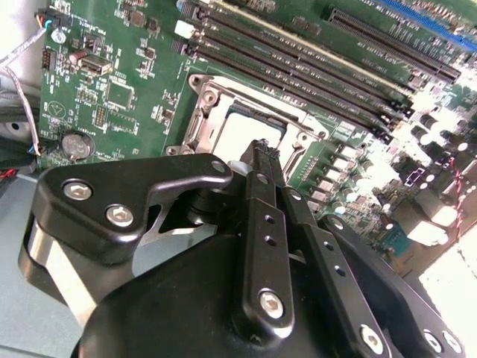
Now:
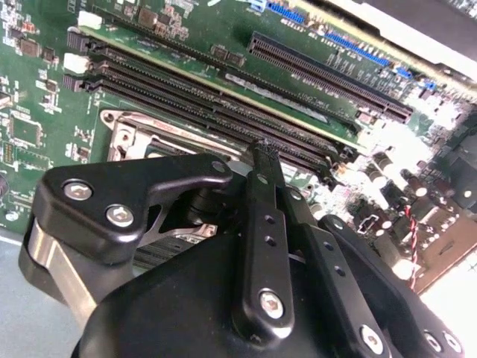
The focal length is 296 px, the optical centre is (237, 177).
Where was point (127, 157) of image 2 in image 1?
[210, 117]
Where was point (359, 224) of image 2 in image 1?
[406, 177]
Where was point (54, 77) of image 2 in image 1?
[153, 45]
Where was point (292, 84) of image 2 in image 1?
[358, 51]
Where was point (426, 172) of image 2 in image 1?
[465, 131]
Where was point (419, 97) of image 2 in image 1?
[465, 62]
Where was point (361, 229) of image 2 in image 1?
[407, 182]
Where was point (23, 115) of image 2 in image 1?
[120, 80]
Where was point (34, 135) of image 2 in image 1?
[126, 98]
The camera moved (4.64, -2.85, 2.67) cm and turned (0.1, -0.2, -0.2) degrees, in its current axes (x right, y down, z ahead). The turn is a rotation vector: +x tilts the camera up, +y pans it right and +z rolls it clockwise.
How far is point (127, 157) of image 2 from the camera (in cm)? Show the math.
Match in image 1: (210, 117)
Lens distortion: small
Without the rotation = (210, 117) rotated by (-0.1, 0.2, 0.2) degrees = (211, 117)
Disparity in x = 211 - 127 = 84 px
Pixels from centre = 211 - 237 = -26 px
Depth = (focal length * move right - pixels from centre * move ahead) / disparity = (296 * 4.64 - (-26) * 2.67) / 84 = (1373.44 - (-69.42)) / 84 = 1442.86 / 84 = 17.2 cm
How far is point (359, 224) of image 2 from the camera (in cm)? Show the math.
Match in image 1: (406, 177)
Lens distortion: small
Without the rotation = (406, 177) rotated by (-0.1, 0.2, 0.2) degrees = (407, 178)
Disparity in x = 407 - 359 = 48 px
Pixels from centre = 407 - 237 = 170 px
Depth = (focal length * move right - pixels from centre * move ahead) / disparity = (296 * 4.64 - 170 * 2.67) / 48 = (1373.44 - 453.9) / 48 = 919.54 / 48 = 19.2 cm
